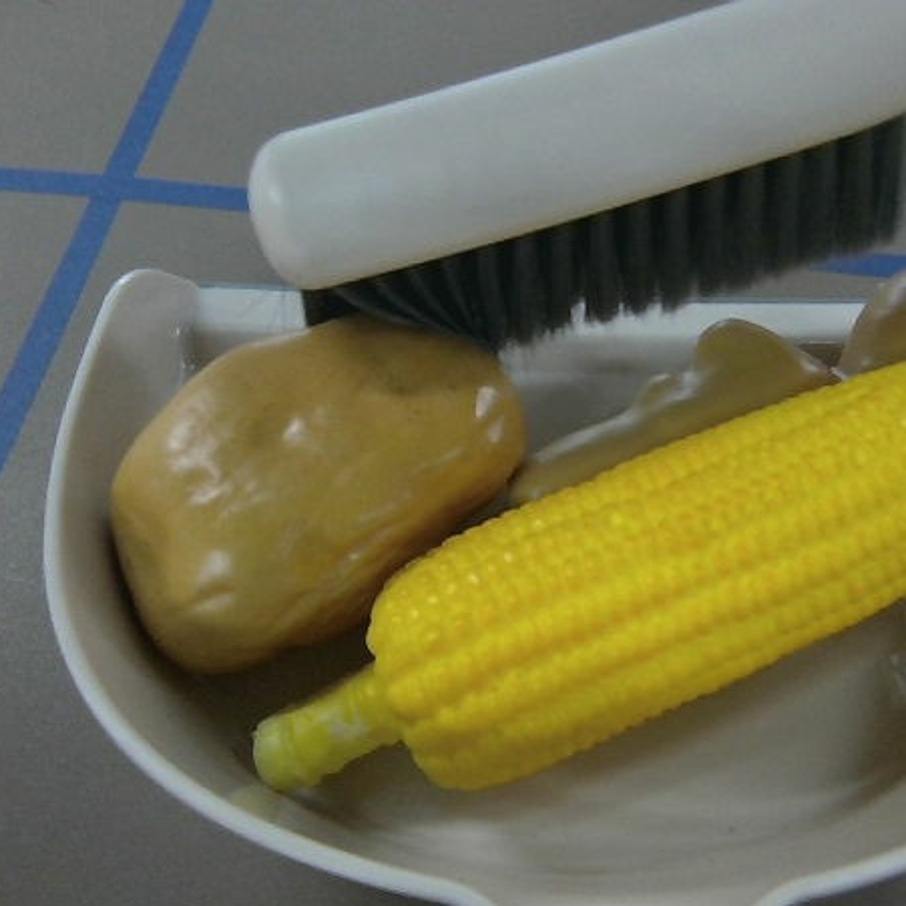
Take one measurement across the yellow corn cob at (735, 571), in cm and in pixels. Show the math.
Real size ≈ 4.6 cm
Edge pixels: (677, 442), (775, 659)
Apparent size = sqrt((775 - 677)^2 + (659 - 442)^2) = 238 px
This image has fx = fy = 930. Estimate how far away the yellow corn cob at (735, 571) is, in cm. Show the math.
Depth = focal length * real size / apparent size = 930 * 4.6 / 238 = 18.0 cm
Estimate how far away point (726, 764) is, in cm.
20.0
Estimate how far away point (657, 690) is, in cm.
17.1
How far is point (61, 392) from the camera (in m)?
0.262
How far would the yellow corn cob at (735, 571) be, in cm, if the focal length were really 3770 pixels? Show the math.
Depth = focal length * real size / apparent size = 3770 * 4.6 / 238 = 72.9 cm
